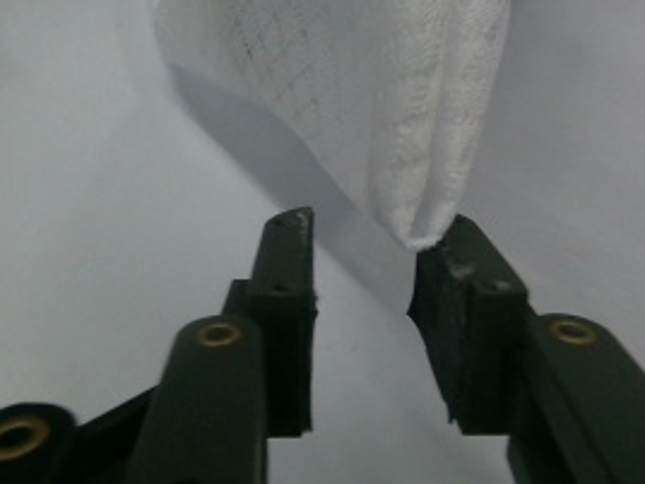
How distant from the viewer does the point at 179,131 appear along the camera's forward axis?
186 mm

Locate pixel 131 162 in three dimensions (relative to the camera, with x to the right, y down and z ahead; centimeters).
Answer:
(-6.7, -2.8, 18.6)

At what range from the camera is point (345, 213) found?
6.25 inches

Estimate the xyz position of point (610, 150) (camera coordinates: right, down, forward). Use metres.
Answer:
(0.083, -0.027, 0.148)

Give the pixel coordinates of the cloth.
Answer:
(357, 66)

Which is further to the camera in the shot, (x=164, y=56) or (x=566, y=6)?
(x=164, y=56)

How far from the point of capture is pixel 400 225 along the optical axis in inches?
3.78

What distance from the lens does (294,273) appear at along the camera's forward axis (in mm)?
81

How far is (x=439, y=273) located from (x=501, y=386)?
2.0 cm

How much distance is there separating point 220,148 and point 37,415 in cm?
12.8

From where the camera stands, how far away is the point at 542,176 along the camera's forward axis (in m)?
0.150

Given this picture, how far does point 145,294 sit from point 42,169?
2.88 inches

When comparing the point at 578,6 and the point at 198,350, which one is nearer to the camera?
the point at 198,350

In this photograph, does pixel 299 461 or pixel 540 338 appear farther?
pixel 299 461

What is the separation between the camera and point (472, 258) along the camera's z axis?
0.275 feet

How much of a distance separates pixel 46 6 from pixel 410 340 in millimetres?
218

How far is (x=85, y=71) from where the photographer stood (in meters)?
0.210

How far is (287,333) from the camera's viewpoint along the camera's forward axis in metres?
0.076
